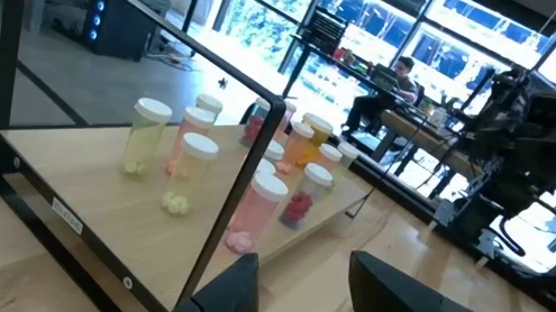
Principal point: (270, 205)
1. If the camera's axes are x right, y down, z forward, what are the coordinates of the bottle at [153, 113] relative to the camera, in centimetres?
(-9.1, -7.1, 28.2)
